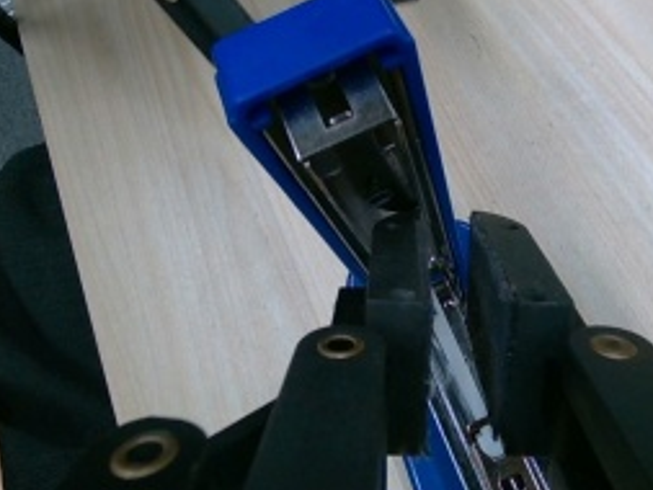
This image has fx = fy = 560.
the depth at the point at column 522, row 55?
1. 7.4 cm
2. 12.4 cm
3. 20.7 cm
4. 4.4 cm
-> 3
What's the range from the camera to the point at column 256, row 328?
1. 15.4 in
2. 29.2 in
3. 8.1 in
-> 3
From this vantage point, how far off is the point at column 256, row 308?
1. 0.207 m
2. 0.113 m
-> 1
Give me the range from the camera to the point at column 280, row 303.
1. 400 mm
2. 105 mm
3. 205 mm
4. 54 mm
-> 3
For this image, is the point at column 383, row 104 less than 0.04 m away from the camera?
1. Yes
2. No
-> 2
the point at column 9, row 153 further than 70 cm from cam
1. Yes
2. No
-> 1
